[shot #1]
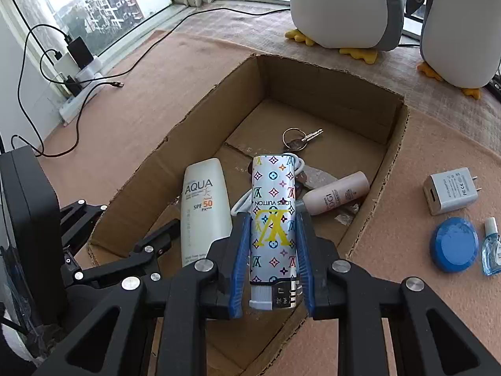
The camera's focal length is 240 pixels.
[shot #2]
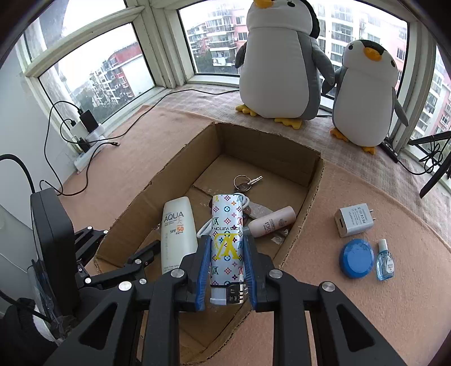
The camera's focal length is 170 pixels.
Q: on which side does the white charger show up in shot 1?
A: right
